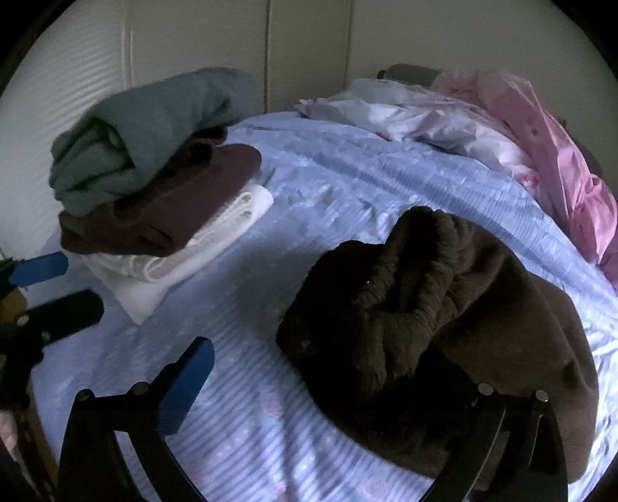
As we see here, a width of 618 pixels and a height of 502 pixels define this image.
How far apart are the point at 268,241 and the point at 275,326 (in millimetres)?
114

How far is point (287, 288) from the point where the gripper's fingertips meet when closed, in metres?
0.11

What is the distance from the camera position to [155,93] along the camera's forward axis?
0.10 meters

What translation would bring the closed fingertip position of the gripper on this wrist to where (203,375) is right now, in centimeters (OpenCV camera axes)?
(-4.9, 1.2, -3.9)

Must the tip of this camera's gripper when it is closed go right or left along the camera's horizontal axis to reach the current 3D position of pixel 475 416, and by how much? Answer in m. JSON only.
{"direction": "right", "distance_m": 0.050}

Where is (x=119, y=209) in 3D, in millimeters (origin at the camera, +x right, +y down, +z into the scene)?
(-152, -45, 141)

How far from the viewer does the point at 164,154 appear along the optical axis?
0.13 m

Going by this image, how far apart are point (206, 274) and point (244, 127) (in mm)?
532

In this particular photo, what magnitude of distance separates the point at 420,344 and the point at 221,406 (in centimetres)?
15.4

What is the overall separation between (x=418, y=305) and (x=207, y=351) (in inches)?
3.80

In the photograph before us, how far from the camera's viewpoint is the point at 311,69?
4.389 ft

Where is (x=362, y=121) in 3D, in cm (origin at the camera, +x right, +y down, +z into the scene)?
(14.2, -40.1, 56.2)

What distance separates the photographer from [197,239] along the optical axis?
0.767 ft

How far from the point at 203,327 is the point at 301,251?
134 millimetres

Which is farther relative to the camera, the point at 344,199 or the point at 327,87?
the point at 327,87

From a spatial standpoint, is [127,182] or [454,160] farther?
[454,160]

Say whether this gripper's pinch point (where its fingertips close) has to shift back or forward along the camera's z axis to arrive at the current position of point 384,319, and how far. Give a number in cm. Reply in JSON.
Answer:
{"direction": "back", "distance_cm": 3.7}

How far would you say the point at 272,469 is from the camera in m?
0.12

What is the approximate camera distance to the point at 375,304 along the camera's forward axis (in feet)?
0.33

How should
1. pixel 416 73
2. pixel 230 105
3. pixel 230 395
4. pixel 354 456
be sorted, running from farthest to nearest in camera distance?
pixel 416 73 → pixel 230 105 → pixel 230 395 → pixel 354 456

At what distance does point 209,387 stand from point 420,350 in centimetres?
16.3

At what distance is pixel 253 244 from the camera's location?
0.908ft

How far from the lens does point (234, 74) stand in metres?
0.18

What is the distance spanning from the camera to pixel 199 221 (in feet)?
0.68

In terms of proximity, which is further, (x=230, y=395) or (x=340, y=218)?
(x=340, y=218)

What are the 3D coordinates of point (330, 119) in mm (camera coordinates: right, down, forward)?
(59, -452, 633)

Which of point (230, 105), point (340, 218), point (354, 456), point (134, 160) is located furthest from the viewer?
point (340, 218)
